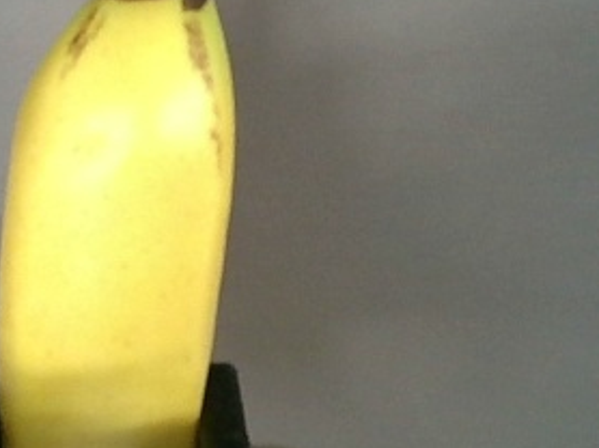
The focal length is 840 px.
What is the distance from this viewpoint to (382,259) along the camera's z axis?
0.223m

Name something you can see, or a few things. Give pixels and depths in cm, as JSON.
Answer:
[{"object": "banana", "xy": [113, 246], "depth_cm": 12.5}]

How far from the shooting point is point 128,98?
4.72 inches

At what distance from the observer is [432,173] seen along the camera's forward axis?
21.5cm

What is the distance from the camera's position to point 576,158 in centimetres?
21.8

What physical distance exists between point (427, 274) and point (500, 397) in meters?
0.043

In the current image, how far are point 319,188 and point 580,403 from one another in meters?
0.096

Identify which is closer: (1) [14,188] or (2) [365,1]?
(1) [14,188]

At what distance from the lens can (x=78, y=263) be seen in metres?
0.125

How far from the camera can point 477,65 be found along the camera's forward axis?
20.5 cm

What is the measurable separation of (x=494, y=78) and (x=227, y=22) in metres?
0.065

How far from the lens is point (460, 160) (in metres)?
0.214

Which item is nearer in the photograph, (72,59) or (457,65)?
(72,59)

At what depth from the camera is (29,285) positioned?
12.7cm

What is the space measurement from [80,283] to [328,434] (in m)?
0.132

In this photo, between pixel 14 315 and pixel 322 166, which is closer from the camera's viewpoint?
pixel 14 315

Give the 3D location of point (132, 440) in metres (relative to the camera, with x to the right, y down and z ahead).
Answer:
(-0.027, 0.034, 0.136)

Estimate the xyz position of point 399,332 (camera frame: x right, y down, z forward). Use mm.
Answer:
(25, 28, 232)
